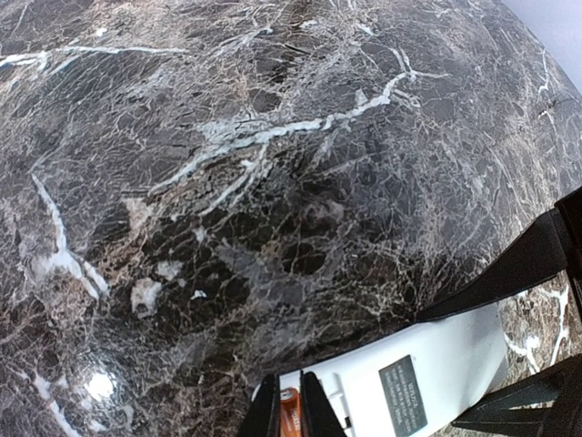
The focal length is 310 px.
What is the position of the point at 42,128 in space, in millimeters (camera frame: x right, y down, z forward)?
(-125, -47, 123)

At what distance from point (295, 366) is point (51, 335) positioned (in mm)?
107

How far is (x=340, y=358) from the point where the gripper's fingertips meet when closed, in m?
0.031

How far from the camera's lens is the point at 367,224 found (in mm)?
149

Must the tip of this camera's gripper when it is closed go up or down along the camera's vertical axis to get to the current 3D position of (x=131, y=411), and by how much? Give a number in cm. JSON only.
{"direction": "down", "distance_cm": 2.5}

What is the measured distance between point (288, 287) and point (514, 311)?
6.05 inches

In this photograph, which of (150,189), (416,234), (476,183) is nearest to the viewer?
(150,189)

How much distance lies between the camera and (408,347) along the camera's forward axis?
0.385 feet

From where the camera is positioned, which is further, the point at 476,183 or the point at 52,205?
the point at 476,183

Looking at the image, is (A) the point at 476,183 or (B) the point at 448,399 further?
(A) the point at 476,183

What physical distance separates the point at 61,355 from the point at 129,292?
4.4 centimetres

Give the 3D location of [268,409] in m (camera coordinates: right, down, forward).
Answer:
(-0.004, 0.048, 0.070)

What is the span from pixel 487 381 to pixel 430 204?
0.334 ft

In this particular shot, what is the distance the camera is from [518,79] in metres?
0.248

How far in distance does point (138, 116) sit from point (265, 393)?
13.4cm

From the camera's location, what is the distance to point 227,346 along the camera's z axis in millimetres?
119

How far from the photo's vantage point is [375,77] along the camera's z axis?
182 millimetres

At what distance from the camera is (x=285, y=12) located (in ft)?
0.602

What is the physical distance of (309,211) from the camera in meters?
0.144

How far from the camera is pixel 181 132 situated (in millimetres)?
141

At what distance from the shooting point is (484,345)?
12.4 centimetres

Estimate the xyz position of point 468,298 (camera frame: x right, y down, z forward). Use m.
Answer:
(0.074, 0.031, 0.107)

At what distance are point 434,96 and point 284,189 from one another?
13.8cm

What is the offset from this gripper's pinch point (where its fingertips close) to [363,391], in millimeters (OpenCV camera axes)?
(29, 14, 16)

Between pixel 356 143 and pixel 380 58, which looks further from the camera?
pixel 380 58

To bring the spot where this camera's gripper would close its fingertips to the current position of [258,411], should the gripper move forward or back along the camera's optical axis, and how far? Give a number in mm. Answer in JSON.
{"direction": "back", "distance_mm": 24}

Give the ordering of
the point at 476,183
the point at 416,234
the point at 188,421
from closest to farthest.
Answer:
the point at 188,421
the point at 416,234
the point at 476,183
